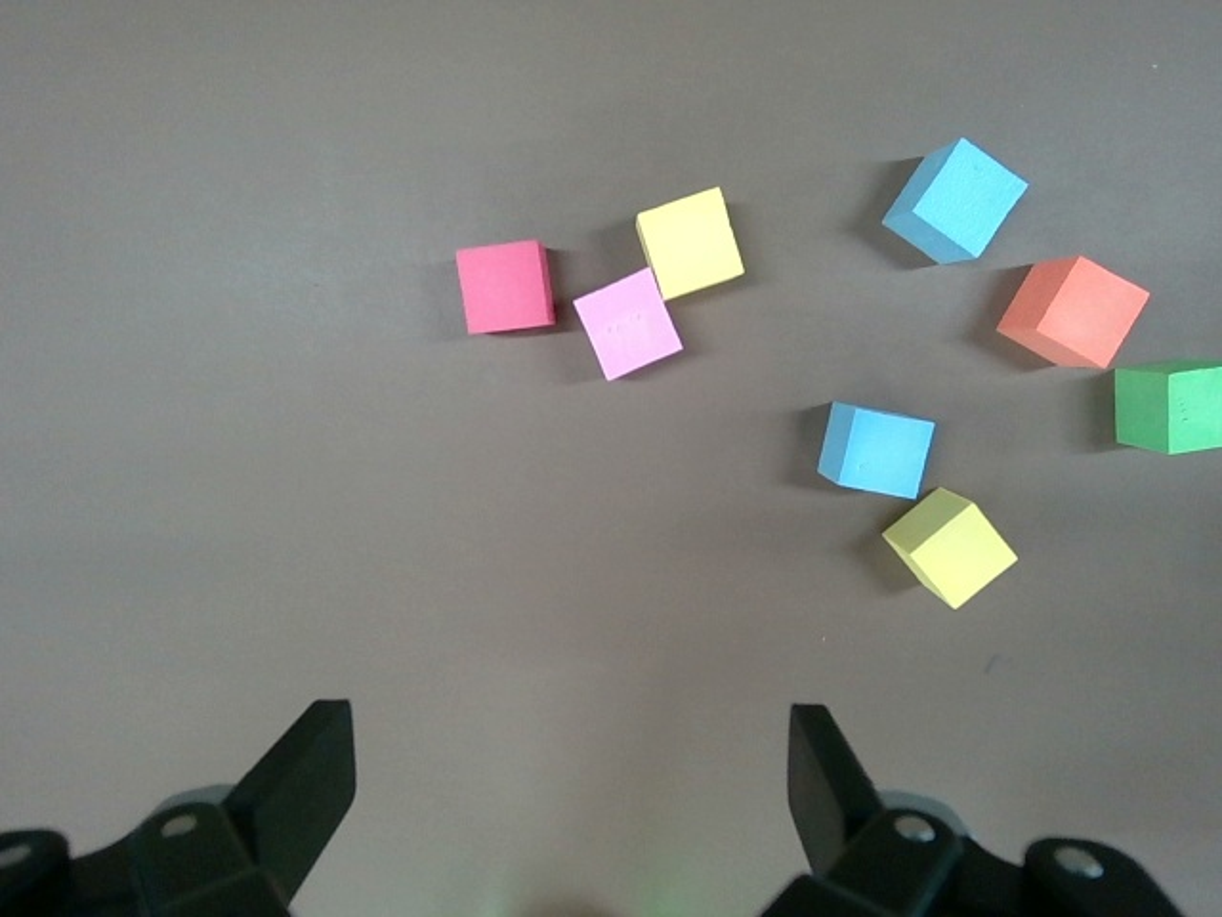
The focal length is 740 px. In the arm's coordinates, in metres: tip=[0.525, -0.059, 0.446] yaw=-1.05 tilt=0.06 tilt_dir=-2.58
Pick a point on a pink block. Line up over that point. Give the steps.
Pink block: at (625, 316)
Going straight down, the gripper lands at: (603, 461)
Gap right in the picture ≈ 0.020 m
Gap up in the picture ≈ 0.114 m
Picture right, in the arm's axes = (cos(yaw), sin(yaw)) = (cos(-1.05), sin(-1.05)) = (0.498, -0.867)
Picture up, in the arm's axes = (-sin(yaw), cos(yaw)) = (0.867, 0.498)
Move = gap right × picture right + gap up × picture up = 0.020 × (0.498, -0.867) + 0.114 × (0.867, 0.498) = (0.109, 0.039) m
Goal = tip + move = (0.525, -0.059) + (0.109, 0.039) = (0.634, -0.020) m
Length of the move = √(0.109² + 0.039²) = 0.116 m
Already lined up (within 0.02 m)? 0.116 ≥ 0.02, so no
